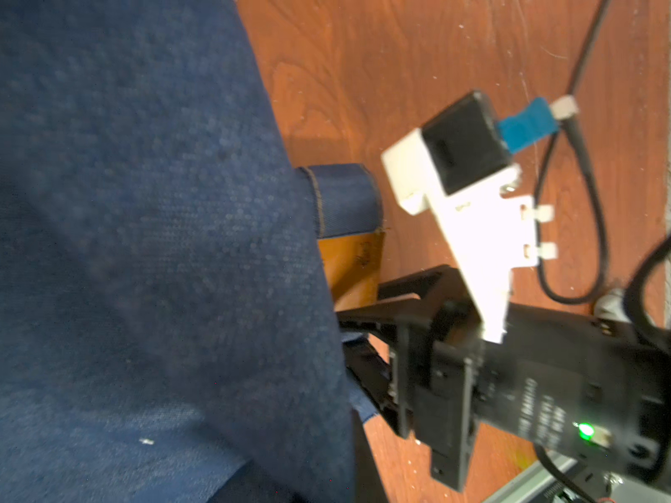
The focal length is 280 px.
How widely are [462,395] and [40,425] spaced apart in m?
0.165

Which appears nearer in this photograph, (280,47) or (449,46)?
(280,47)

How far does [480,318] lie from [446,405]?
35mm

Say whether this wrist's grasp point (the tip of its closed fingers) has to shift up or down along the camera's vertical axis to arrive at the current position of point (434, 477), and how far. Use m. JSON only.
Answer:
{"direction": "down", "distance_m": 0.035}

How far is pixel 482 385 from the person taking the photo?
0.372 ft

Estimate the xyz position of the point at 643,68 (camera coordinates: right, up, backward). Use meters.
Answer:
(0.384, 0.212, -0.354)

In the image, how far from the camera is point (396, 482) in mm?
249

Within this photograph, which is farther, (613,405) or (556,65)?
(556,65)

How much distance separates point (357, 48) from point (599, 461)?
254 mm

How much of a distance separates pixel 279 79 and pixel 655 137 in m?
0.505

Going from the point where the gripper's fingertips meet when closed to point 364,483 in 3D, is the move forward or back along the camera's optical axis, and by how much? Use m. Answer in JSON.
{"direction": "back", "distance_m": 0.030}

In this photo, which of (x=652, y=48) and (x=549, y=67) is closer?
(x=549, y=67)

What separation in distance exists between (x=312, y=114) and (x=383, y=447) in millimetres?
260

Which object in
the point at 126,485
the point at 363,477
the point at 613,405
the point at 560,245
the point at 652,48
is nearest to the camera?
the point at 363,477

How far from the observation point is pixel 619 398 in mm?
98

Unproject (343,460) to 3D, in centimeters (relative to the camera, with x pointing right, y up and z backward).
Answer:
(0.2, -4.9, -6.8)

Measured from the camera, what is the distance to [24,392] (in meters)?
0.107

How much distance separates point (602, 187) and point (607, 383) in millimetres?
354

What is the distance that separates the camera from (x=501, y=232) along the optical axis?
11.2cm

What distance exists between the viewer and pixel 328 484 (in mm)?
62

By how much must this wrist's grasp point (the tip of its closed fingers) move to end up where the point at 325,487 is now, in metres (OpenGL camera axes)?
(-0.003, 0.005, 0.031)

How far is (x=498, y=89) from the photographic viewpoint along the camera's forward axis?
0.880 feet

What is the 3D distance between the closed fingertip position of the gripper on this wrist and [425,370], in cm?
4.6

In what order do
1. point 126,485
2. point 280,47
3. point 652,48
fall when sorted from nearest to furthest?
point 126,485 → point 280,47 → point 652,48

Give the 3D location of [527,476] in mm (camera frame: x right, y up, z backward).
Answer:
(229, -250, -323)

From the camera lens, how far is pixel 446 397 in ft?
0.348

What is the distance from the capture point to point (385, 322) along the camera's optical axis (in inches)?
5.09
